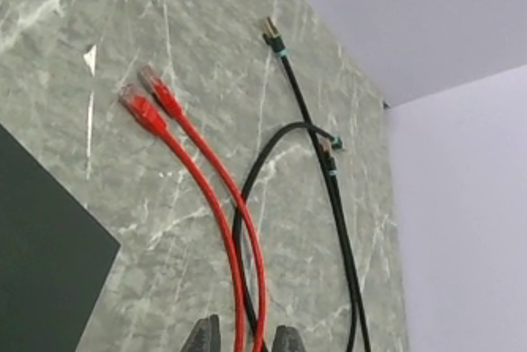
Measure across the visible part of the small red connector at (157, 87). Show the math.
True size ≈ 4.7 cm
Opposite edges: (141, 68), (182, 118)
Apparent size = sqrt((182 - 141)^2 + (118 - 68)^2) = 65 px
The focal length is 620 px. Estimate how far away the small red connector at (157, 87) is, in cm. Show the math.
Depth = focal length * true size / apparent size = 620 * 4.7 / 65 = 44.8 cm
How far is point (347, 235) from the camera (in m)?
0.725
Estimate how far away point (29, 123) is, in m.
0.349
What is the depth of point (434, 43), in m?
0.874
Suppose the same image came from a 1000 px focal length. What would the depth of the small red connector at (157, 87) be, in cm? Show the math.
Depth = focal length * true size / apparent size = 1000 * 4.7 / 65 = 72.3 cm
